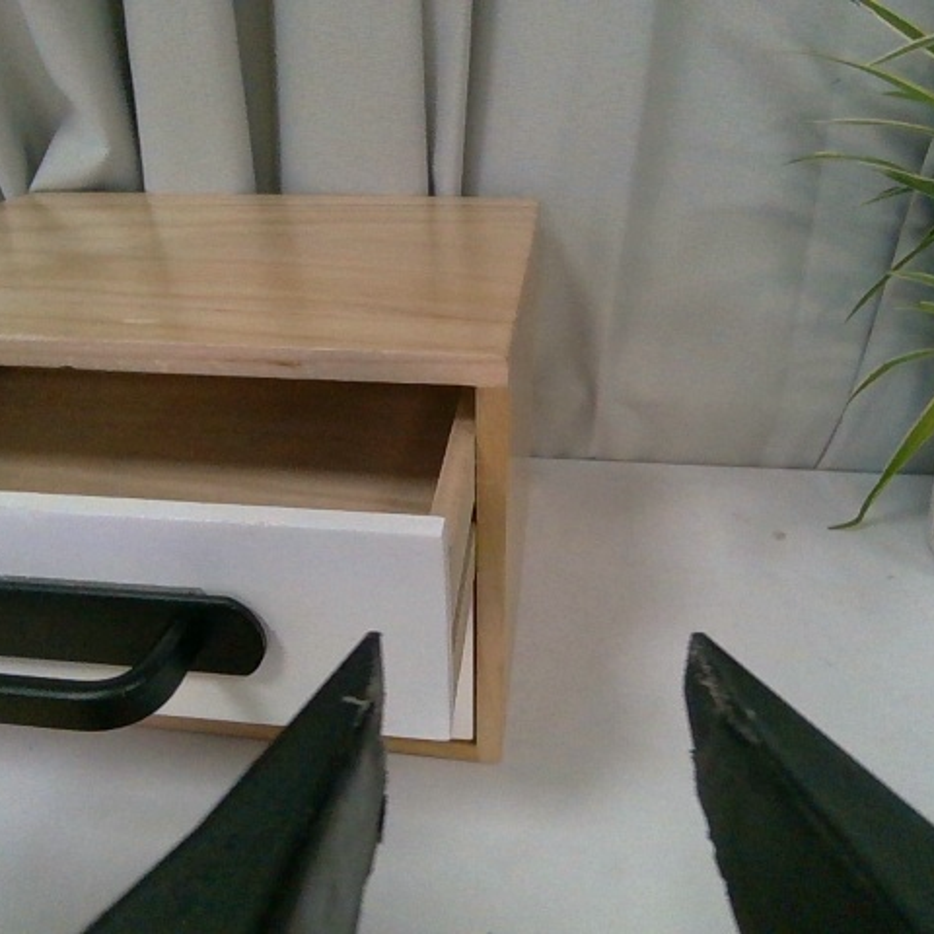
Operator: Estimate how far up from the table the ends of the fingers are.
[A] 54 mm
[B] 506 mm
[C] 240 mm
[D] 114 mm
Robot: C
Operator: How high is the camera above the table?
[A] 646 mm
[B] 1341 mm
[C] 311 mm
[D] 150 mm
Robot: C
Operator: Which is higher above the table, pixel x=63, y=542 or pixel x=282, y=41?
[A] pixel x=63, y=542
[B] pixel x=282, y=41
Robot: B
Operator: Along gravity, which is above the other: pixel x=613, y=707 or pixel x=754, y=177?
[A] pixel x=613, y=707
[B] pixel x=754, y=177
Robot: B
